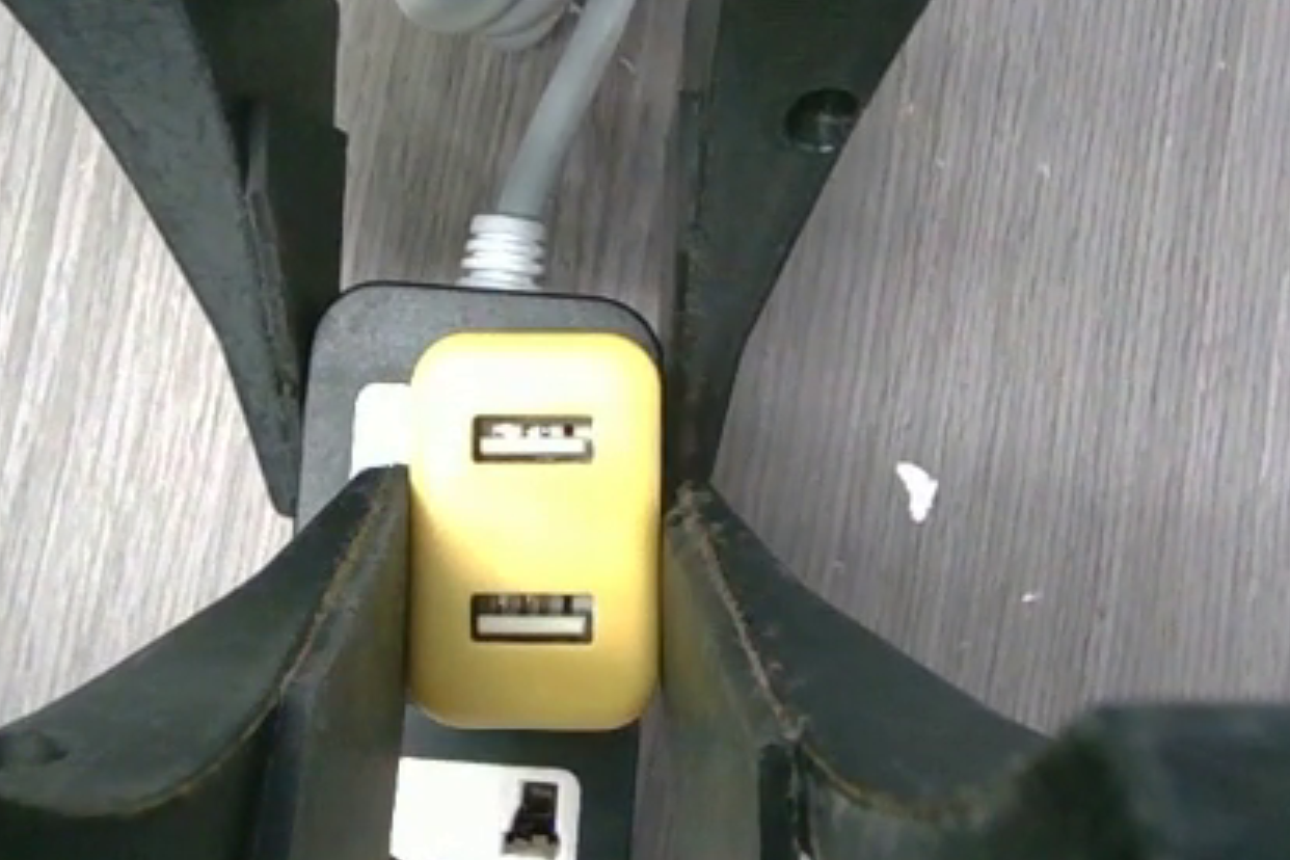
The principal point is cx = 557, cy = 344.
### Tell me the x, y and z of the yellow plug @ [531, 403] as seen from the camera, in m, with x right, y down, z forward.
(-0.003, 0.006, 0.136)

### Output the position of the socket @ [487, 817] relative to the camera: x, y, z in m, axes x right, y down, z forward.
(-0.009, 0.062, 0.176)

